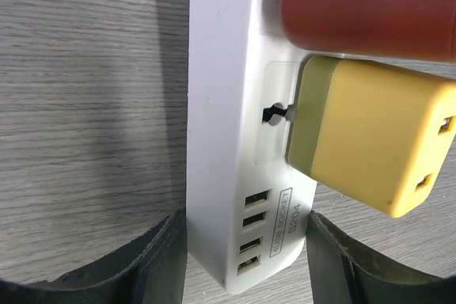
From the camera's perspective, is 'to the right of the yellow plug' a wrong description of where the white socket strip is?
Answer: yes
Measuring horizontal pixel position from the image's left edge, is the yellow plug nearer to that edge than the white socket strip?
Answer: no
